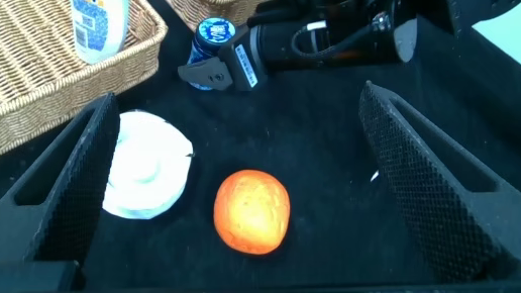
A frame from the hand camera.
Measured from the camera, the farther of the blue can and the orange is the blue can.
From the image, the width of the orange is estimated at seven centimetres.
